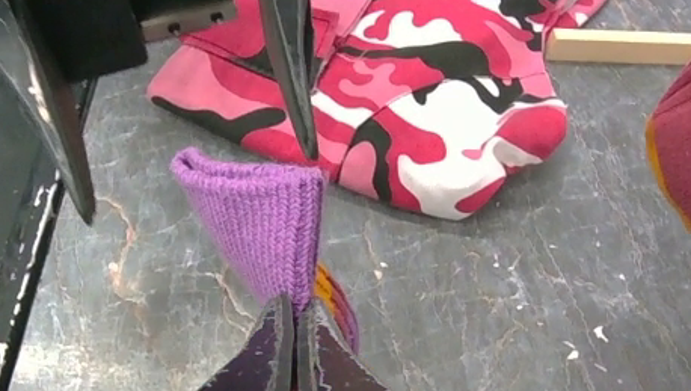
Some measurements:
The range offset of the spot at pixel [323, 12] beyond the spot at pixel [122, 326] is 9.0 centimeters.
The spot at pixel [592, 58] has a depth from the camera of 53.8 centimeters.
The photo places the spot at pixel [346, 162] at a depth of 42.9 centimeters.
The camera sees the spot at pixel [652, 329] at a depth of 41.9 centimeters.
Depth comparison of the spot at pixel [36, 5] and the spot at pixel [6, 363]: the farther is the spot at pixel [6, 363].
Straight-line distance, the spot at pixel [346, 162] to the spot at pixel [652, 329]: 22.1 centimeters.
